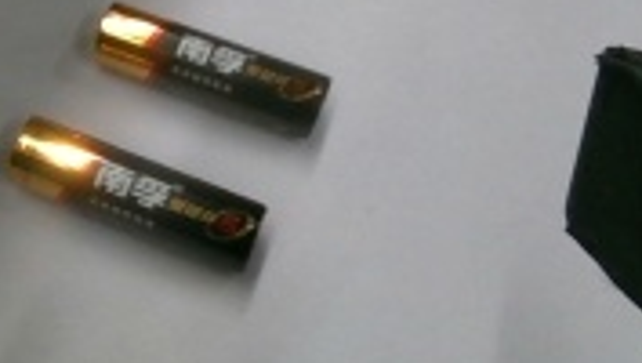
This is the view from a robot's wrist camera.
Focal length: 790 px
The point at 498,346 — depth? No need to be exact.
The camera is 6 in from the point at 498,346.

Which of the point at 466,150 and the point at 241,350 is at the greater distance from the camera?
The more distant is the point at 466,150.

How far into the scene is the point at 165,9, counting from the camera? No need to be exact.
That's 7 in.

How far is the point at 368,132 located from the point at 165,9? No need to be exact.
I'd say 2 in.

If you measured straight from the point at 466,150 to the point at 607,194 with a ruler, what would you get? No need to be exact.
Approximately 3 in.

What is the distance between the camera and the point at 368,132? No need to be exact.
7 in.

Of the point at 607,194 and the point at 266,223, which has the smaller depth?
The point at 607,194 is closer to the camera.

